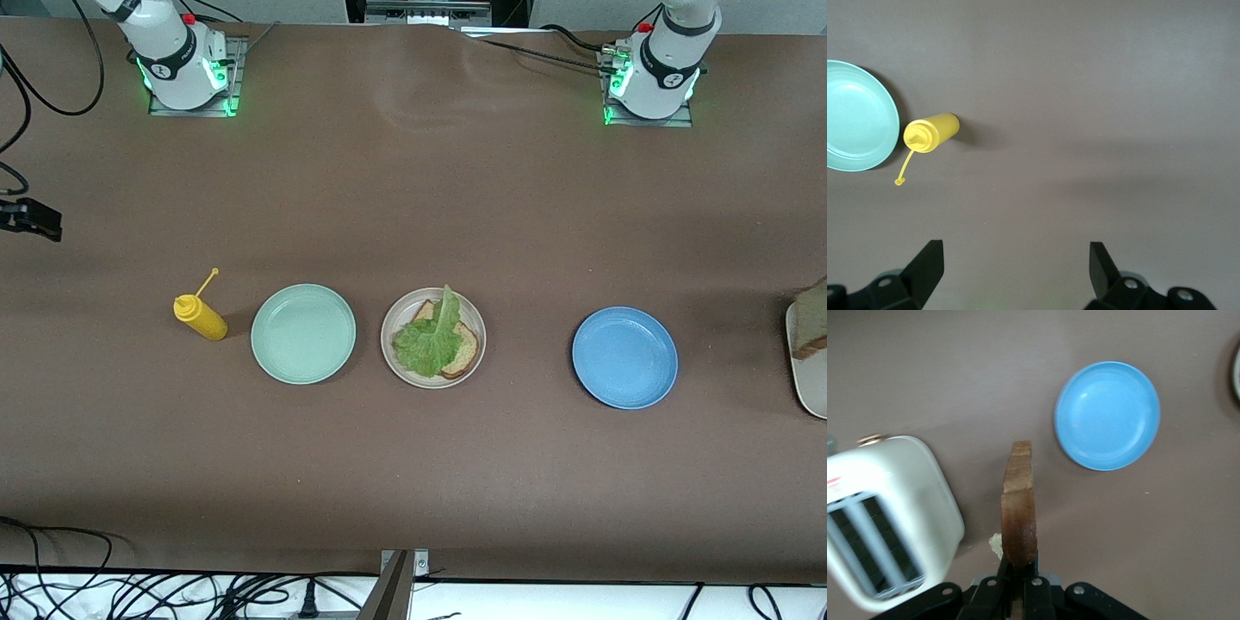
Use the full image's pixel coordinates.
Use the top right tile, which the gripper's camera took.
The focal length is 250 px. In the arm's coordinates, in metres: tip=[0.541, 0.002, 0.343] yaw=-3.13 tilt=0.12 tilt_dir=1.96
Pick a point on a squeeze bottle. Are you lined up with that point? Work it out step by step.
Squeeze bottle: pixel (932, 131)
Spot straight below the gripper: (1020, 146)
Error right in the picture ≈ -0.121 m
Error up in the picture ≈ 0.051 m
Picture right, in the arm's axes = (cos(yaw), sin(yaw)) = (cos(-3.13), sin(-3.13)) = (-1.000, -0.012)
Picture up, in the arm's axes = (-sin(yaw), cos(yaw)) = (0.012, -1.000)
Move = error right × picture right + error up × picture up = -0.121 × (-1.000, -0.012) + 0.051 × (0.012, -1.000) = (0.122, -0.050) m
Goal = tip + move = (0.541, 0.002) + (0.122, -0.050) = (0.663, -0.048) m
Length of the move = √(0.122² + (-0.050)²) = 0.132 m
Lined up (within 0.02 m)? 0.132 ≥ 0.02, so no
